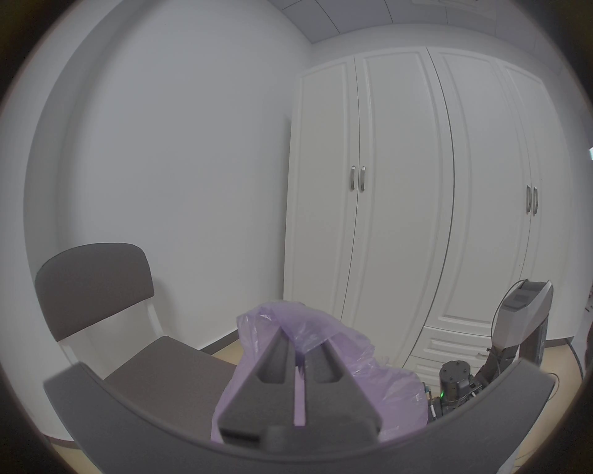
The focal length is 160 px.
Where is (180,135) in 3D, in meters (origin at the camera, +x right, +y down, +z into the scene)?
(-0.533, -0.462, 0.554)

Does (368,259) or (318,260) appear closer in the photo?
(368,259)

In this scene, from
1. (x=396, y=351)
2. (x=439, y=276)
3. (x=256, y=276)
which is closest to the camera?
(x=439, y=276)

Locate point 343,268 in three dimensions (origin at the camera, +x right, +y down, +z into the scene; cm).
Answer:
(22.4, 15.1, 75.6)

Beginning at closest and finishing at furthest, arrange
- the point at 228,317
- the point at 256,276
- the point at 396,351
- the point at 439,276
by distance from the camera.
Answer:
the point at 439,276 < the point at 396,351 < the point at 228,317 < the point at 256,276

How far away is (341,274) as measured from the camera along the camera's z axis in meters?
0.765

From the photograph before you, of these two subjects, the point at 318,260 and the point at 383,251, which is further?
the point at 318,260

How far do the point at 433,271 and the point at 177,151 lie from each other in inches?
47.50

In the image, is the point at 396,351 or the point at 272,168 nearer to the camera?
the point at 396,351

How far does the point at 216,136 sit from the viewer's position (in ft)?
2.305

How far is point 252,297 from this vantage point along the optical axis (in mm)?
1056

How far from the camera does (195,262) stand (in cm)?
71.3

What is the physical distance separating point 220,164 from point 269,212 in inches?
18.52

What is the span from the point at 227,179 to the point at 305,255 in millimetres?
600

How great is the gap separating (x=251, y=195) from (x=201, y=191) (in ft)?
1.076

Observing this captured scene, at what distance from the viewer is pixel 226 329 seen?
887 mm

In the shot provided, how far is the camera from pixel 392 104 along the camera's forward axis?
0.514 metres

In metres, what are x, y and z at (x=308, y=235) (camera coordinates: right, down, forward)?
(0.056, -0.007, 0.852)

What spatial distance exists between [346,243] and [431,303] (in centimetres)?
47.3

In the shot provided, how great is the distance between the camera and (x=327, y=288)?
2.678ft

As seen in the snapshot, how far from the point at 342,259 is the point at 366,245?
0.133 metres

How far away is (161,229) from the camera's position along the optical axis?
56.3 centimetres

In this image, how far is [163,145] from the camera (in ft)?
1.651
